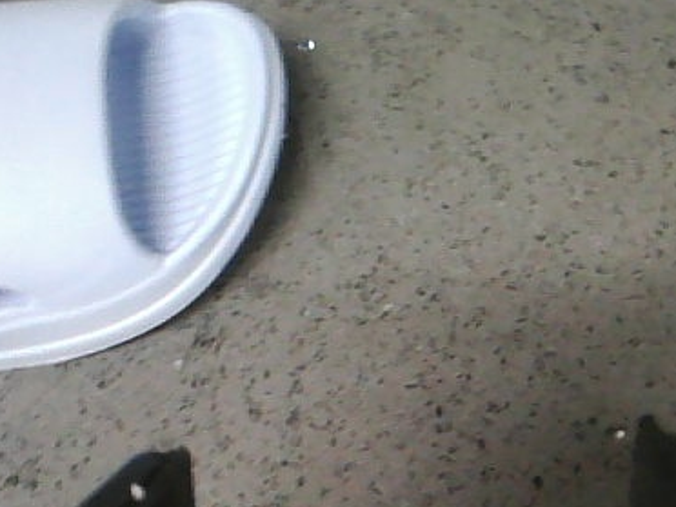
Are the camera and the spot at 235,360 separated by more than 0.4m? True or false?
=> False.
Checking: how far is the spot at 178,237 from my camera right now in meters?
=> About 0.251m.
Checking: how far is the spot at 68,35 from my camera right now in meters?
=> About 0.251m.
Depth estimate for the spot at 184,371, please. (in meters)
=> About 0.264m.
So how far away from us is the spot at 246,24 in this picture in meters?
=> About 0.263m.
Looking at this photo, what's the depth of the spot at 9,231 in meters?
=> About 0.237m.
